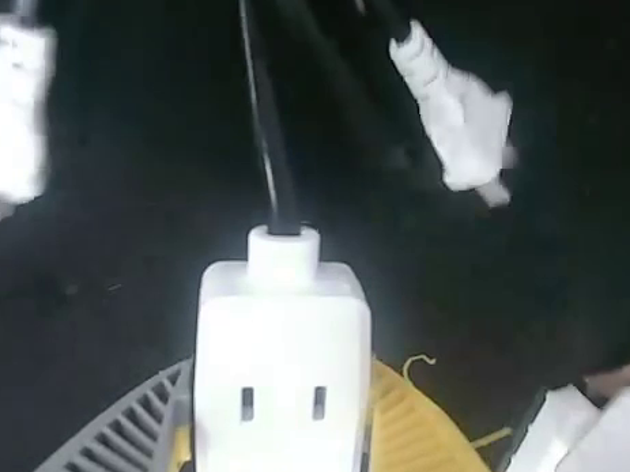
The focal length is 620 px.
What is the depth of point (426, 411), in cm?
11.0
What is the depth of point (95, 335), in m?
0.19
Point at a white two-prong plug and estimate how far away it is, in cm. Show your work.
Location: (466, 119)
Endpoints: (425, 127), (505, 92)
Size in the image = √((505 - 425)² + (127 - 92)²) = 87 px
True size ≈ 2.3 cm
Distance from the camera = focal length · true size / size in the image = 620 · 2.3 / 87 = 16.4 cm
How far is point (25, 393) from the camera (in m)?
0.20
